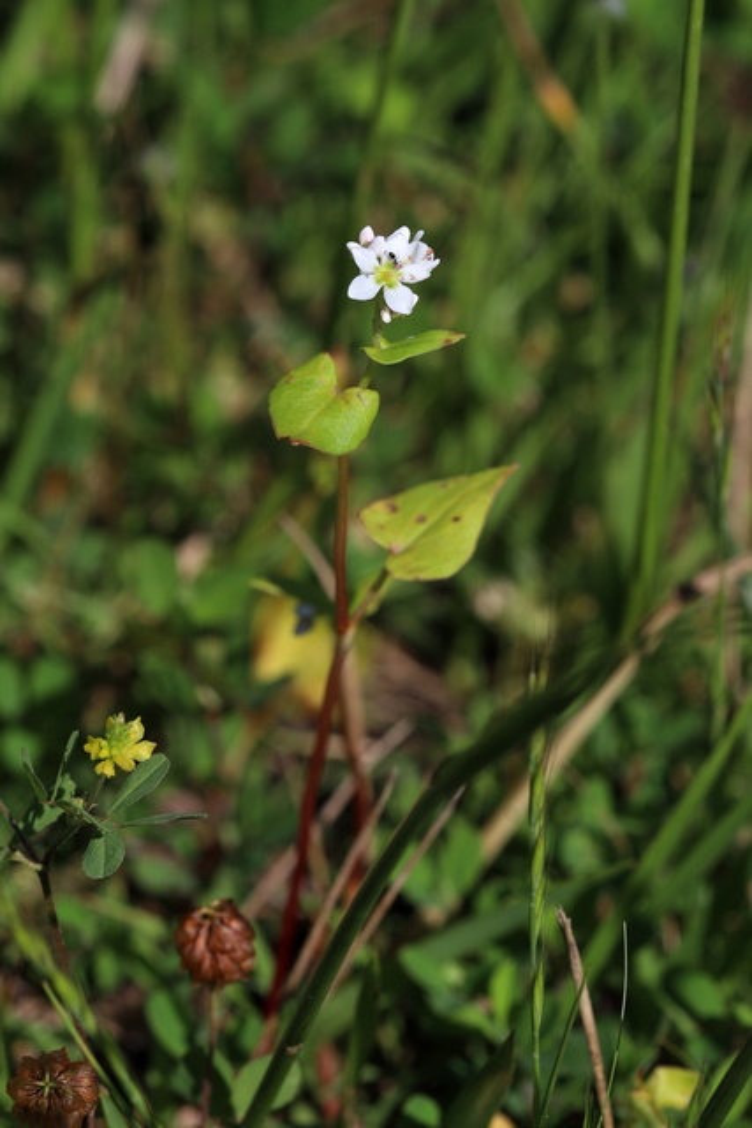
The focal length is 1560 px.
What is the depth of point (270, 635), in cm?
32.4
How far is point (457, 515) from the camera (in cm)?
20.3
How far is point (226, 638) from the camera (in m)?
0.299
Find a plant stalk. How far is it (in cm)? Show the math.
Pixel: (395, 852)
Opposite edges: (243, 1127), (599, 658)
Span in the image = √((599 − 243)² + (1127 − 658)²) = 589 px
Real span ≈ 6.7 cm
Distance from the camera = focal length × real span ÷ span in the image = 1560 × 6.7 ÷ 589 = 17.7 cm
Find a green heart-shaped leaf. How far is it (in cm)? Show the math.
Pixel: (434, 524)
Opposite edges: (388, 550), (516, 467)
Span in the image = √((516 − 388)² + (550 − 467)²) = 153 px
Real span ≈ 2.0 cm
Distance from the camera = focal length × real span ÷ span in the image = 1560 × 2.0 ÷ 153 = 20.4 cm
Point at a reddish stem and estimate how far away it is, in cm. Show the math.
Pixel: (323, 741)
Opposite edges: (270, 1016), (344, 455)
Span in the image = √((344 − 270)² + (1016 − 455)²) = 566 px
Real span ≈ 7.7 cm
Distance from the camera = focal length × real span ÷ span in the image = 1560 × 7.7 ÷ 566 = 21.2 cm
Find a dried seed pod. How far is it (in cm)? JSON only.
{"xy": [215, 945], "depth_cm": 19.8}
